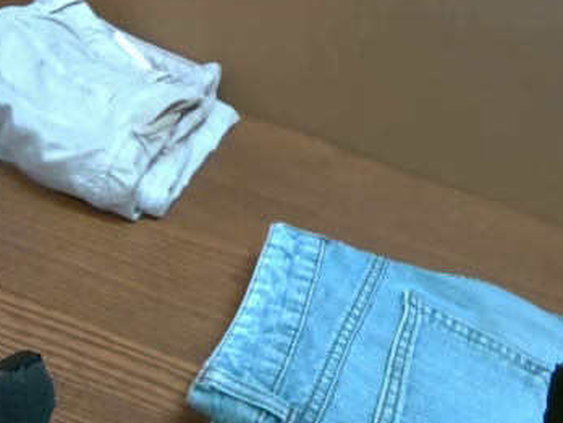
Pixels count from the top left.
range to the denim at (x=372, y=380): 29.5 cm
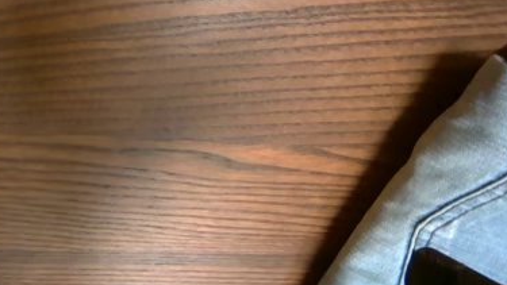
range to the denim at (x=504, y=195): 23.1 cm
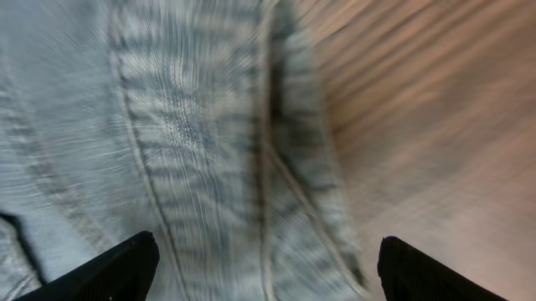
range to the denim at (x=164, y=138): 14.3 cm
